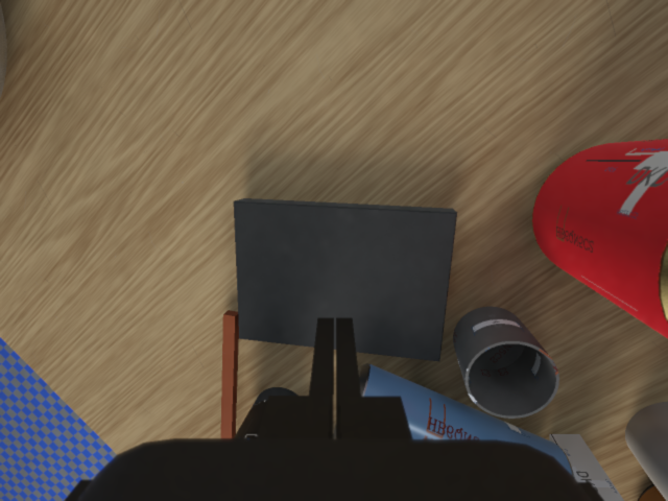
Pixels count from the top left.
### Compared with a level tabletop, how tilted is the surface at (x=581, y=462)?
90°.

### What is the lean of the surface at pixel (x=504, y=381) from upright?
1°.

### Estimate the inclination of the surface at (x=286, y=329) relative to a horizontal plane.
0°.

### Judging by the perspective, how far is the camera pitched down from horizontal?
73°.

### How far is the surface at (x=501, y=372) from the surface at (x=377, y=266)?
4 inches.

